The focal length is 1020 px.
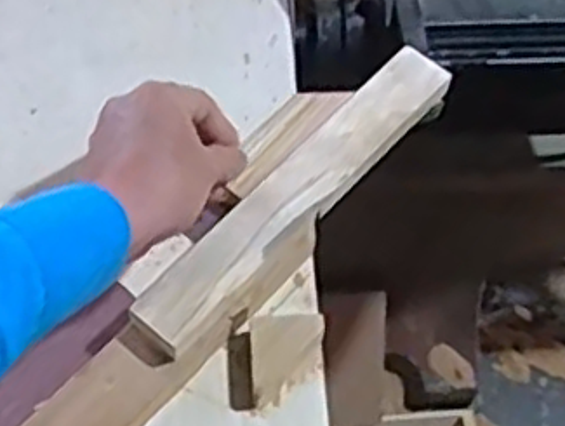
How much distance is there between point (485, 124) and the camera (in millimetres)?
999

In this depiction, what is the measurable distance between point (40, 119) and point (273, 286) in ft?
0.682

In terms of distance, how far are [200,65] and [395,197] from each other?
1.339 ft

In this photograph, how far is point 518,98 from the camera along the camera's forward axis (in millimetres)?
961

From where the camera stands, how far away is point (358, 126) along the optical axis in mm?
671

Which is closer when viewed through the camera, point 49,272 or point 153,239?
point 49,272

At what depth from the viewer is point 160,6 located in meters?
0.766

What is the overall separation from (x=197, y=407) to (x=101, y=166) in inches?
6.23

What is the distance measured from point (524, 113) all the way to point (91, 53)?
434 millimetres

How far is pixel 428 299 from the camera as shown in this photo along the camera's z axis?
4.489 feet

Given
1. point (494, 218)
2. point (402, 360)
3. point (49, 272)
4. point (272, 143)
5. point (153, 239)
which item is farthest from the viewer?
point (402, 360)

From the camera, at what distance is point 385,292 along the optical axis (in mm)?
1322

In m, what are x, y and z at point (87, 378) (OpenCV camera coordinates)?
(-0.116, 0.098, 0.600)

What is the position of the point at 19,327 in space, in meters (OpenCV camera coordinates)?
(-0.123, 0.054, 0.472)

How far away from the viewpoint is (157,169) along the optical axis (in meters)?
0.565

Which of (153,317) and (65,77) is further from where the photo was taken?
(65,77)

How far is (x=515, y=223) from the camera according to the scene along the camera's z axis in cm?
122.9

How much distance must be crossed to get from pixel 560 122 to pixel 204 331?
0.485 m

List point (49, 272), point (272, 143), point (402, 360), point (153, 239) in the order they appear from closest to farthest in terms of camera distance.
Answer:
point (49, 272)
point (153, 239)
point (272, 143)
point (402, 360)

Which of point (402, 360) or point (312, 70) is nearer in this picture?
point (312, 70)

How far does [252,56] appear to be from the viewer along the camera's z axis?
0.747 m

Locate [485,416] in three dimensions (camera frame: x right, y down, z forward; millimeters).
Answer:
(311, 311, 1556)

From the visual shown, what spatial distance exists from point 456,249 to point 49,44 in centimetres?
67.1
